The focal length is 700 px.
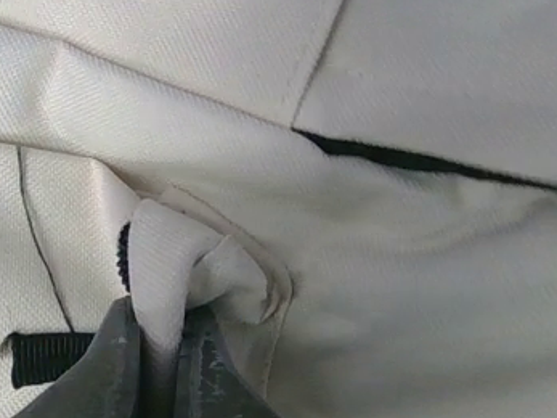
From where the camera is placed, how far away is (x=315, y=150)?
0.497ft

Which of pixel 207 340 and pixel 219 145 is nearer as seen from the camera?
pixel 207 340

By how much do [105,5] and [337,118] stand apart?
5.7cm

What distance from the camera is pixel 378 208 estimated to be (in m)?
0.15

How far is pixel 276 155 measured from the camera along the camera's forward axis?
150 millimetres

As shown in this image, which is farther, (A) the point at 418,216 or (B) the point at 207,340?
(A) the point at 418,216

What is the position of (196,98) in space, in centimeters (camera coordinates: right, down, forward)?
(-1.8, -2.4, 15.0)

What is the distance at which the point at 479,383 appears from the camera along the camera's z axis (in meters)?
0.16

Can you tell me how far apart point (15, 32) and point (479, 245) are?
11.2 centimetres

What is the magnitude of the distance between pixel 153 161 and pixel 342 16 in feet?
0.17

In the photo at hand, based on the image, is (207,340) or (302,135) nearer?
(207,340)

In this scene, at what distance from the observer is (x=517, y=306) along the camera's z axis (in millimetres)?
159

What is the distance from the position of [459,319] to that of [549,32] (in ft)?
0.22

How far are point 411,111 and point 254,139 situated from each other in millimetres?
35

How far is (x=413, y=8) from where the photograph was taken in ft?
0.52

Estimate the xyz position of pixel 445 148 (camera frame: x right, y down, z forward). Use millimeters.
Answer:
(36, -13, 157)

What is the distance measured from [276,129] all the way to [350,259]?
0.108 ft

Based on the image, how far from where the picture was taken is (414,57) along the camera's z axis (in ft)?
0.52

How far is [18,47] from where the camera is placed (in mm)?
147

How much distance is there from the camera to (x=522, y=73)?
0.526 ft

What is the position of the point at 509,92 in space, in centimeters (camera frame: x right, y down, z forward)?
(5.0, -2.5, 16.0)
